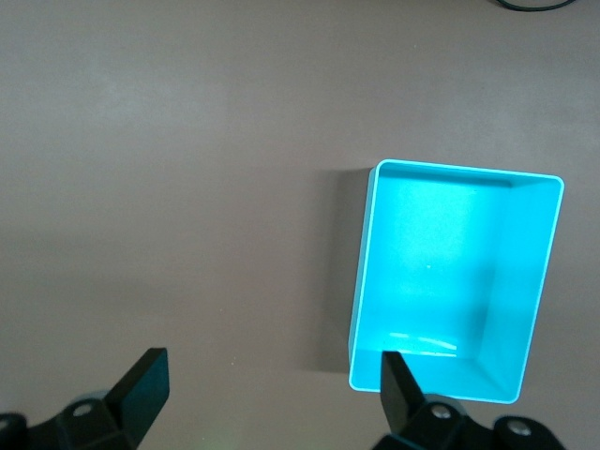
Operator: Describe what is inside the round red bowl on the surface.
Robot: The container is actually a blue rectangular bin, not a round red bowl, and it looks empty.
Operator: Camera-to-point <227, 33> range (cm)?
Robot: 52.1
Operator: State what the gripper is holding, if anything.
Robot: Nothing, its jaws are apart
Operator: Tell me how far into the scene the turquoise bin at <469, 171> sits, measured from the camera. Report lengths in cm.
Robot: 46.4
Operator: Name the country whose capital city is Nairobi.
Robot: Nairobi is the capital of Kenya.
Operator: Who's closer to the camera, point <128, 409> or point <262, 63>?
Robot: point <128, 409>
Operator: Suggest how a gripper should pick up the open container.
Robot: Pinch one side wall at the rim
